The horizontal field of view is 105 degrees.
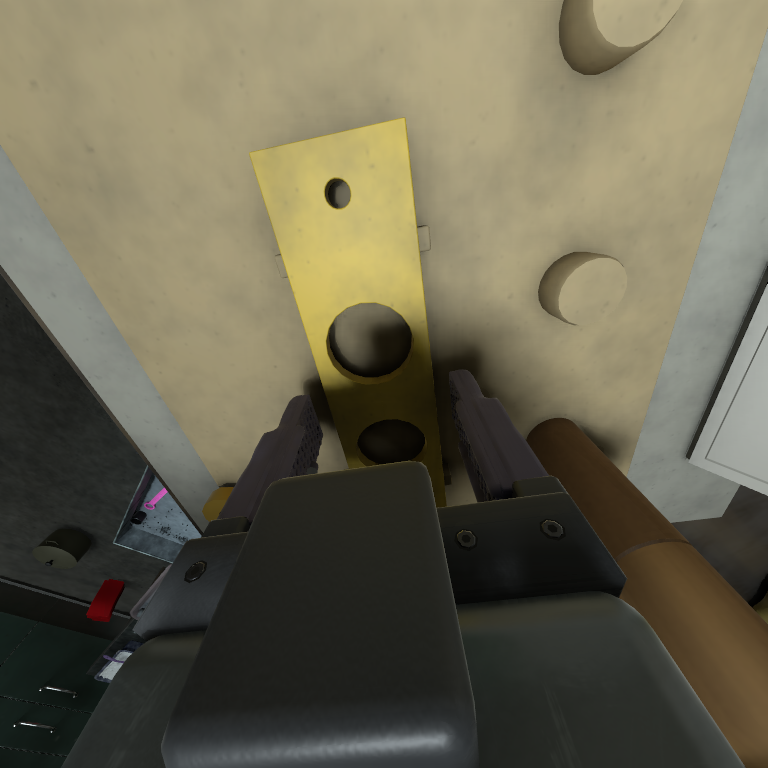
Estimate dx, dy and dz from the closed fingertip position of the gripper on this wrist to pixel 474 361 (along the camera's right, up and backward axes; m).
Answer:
(0.053, 0.024, -0.012)

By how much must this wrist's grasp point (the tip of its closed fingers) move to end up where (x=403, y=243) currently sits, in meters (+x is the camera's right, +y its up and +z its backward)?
(0.009, 0.070, 0.036)

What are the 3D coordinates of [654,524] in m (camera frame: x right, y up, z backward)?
(0.113, -0.058, -0.122)

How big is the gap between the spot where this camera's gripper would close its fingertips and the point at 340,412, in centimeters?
2.4

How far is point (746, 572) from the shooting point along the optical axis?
296mm

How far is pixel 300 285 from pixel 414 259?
51 mm

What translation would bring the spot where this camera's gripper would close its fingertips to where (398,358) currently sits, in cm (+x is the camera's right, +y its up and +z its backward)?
(0.9, 2.6, -1.1)

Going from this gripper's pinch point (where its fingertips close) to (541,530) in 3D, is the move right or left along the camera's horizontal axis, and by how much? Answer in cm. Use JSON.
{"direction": "right", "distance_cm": 3.4}

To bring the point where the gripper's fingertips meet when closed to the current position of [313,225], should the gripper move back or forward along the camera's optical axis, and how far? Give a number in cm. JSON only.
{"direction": "back", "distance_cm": 4.0}

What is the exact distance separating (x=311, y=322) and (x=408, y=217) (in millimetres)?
61

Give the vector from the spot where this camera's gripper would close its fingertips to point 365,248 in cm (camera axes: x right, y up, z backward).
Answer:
(-0.7, 6.8, 3.5)

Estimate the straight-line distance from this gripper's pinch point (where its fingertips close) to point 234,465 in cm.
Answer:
12.5

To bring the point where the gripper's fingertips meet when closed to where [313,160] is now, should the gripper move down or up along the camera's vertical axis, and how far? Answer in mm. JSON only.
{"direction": "up", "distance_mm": 94}

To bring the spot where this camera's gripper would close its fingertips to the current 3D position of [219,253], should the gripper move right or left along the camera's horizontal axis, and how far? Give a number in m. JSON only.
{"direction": "left", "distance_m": 0.078}

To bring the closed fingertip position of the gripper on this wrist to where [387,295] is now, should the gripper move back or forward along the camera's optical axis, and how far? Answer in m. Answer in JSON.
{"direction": "back", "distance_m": 0.026}

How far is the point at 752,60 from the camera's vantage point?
111 mm

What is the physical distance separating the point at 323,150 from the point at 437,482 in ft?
0.59

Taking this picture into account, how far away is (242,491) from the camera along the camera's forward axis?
0.10 meters

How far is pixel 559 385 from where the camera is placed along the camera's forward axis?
179 mm

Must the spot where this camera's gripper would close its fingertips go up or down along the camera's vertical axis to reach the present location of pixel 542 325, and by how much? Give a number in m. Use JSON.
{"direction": "up", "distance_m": 0.043}
